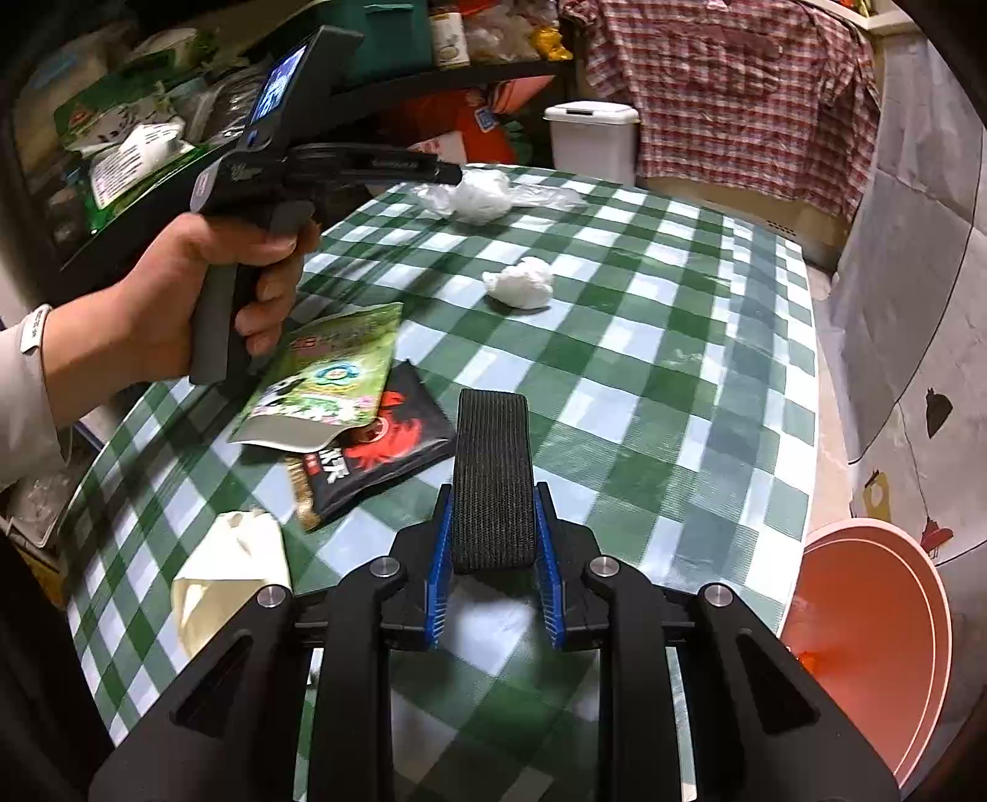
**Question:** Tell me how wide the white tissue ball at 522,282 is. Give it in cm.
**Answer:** approximately 3.0 centimetres

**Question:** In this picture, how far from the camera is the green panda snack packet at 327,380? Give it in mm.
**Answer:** approximately 191 millimetres

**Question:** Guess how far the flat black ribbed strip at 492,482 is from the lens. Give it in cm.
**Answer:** approximately 11.6 centimetres

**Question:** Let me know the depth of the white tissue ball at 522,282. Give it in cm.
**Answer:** approximately 22.0 centimetres

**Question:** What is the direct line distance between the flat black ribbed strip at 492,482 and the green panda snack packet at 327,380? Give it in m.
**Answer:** approximately 0.123 metres

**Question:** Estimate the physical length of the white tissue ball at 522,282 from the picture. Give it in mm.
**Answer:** approximately 43 millimetres

